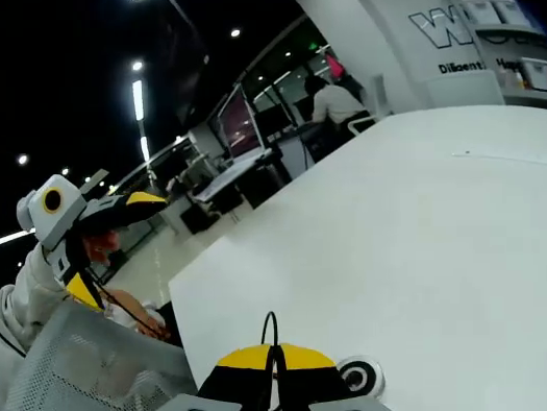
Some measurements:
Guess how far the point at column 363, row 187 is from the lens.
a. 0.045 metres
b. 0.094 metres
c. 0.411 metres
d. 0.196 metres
c. 0.411 metres
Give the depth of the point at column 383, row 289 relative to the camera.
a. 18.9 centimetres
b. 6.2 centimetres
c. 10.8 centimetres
a. 18.9 centimetres
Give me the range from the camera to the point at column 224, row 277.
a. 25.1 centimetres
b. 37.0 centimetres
b. 37.0 centimetres
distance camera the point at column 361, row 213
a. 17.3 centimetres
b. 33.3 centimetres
b. 33.3 centimetres
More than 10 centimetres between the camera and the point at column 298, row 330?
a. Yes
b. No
a. Yes
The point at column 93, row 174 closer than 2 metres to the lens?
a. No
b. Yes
a. No
